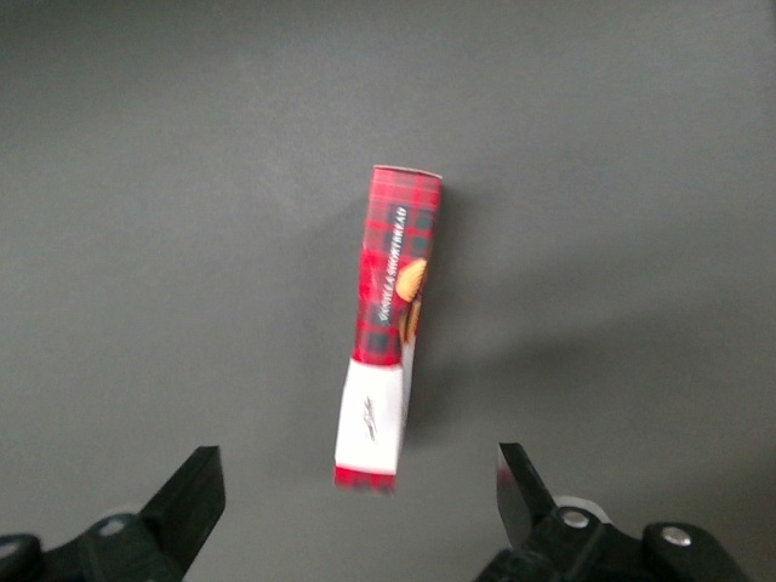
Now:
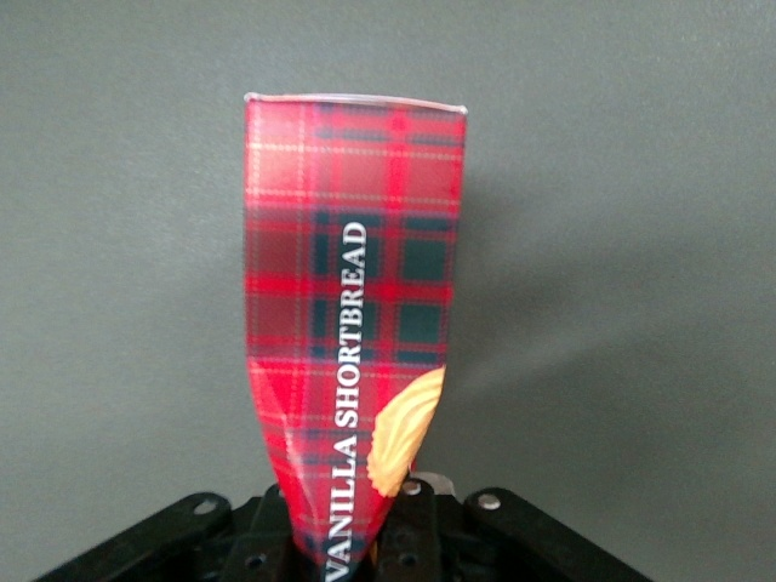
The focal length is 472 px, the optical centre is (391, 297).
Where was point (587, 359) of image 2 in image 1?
[506, 277]
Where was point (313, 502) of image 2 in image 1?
[378, 295]
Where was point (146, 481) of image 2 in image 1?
[270, 334]
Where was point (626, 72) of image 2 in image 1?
[531, 129]
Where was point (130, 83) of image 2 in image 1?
[276, 123]
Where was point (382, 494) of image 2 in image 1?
[401, 297]
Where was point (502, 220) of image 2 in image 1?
[464, 202]
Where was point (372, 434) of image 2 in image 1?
[400, 278]
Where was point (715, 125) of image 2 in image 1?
[576, 158]
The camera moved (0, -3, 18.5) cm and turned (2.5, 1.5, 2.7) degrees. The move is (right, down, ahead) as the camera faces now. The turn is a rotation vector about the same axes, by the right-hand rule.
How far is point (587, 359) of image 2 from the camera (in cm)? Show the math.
Match in image 1: (506, 277)
Lens distortion: small
With the camera's turn undone = (506, 277) rotated by (-2.5, -1.5, -2.7) degrees = (492, 293)
Shift in x = 492 − 587 = -95 px
Pixels from centre = 492 − 391 = 101 px
Depth = (focal length × move right − pixels from centre × move ahead) ÷ shift = (472 × 0 − 101 × 18.5) ÷ (-95) = (0 − 1868.5) ÷ (-95) = -1868.5 ÷ (-95) = 19.7 cm
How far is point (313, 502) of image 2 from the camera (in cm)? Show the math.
Match in image 1: (378, 295)
Lens distortion: small
With the camera's turn undone = (378, 295) rotated by (-2.5, -1.5, -2.7) degrees = (366, 317)
Shift in y = 317 − 502 = -185 px
Pixels from centre = 317 − 297 = 20 px
Depth = (focal length × move down − pixels from centre × move ahead) ÷ shift = (472 × (-3) − 20 × 18.5) ÷ (-185) = (-1416 − 370) ÷ (-185) = -1786 ÷ (-185) = 9.7 cm
